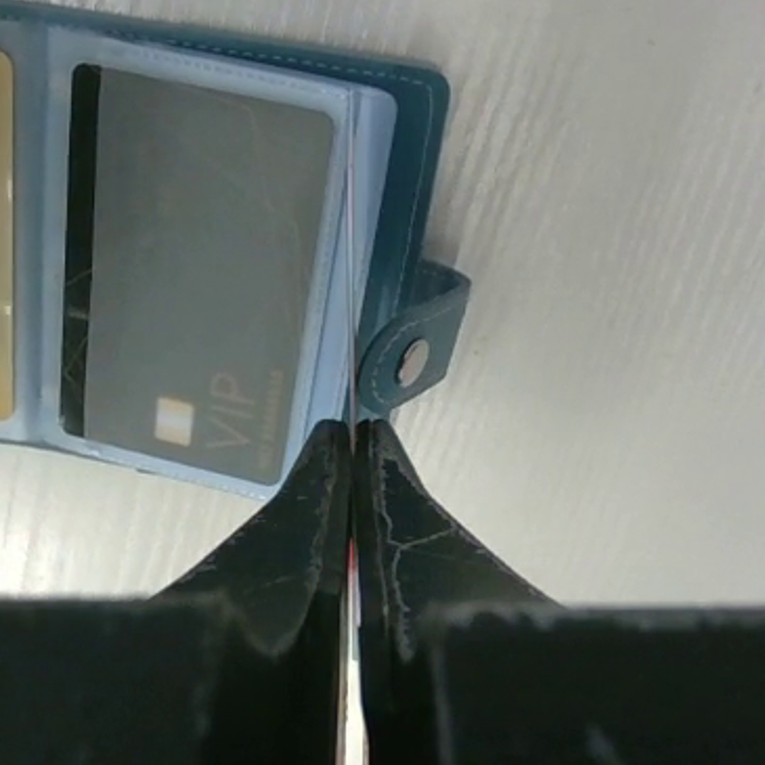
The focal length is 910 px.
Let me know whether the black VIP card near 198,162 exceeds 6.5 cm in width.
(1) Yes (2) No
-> 2
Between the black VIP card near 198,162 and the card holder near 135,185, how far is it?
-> 1.4 cm
